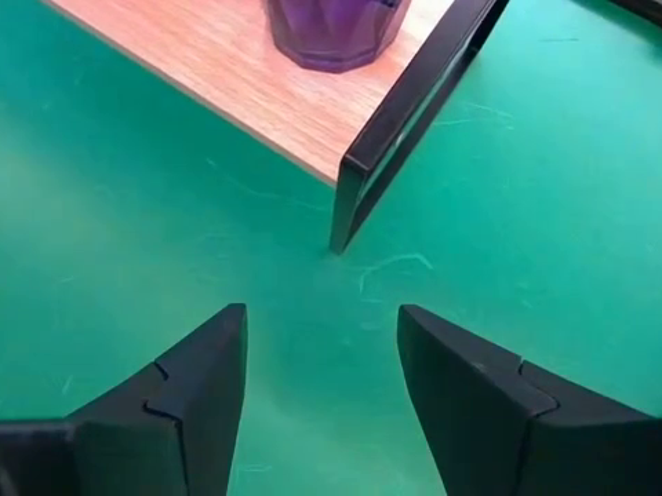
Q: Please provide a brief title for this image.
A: Purple Container on a Black-Framed Wooden Board
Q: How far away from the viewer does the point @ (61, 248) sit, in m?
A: 0.327 m
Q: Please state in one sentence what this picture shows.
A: The picture shows a translucent purple faceted container on a wood-grain board with a black frame, which stands on a green surface in front of two dark gripper fingers.
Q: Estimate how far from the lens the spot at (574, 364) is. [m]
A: 0.327 m
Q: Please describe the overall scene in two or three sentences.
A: A scuffed green surface fills most of the view, with two dark gripper fingers reaching in from the lower corners. At the top, a light wood-grain board with a black frame along one side holds a translucent purple container that is partly cut off by the edge of the image. Part of another dark object is visible in the upper right corner.
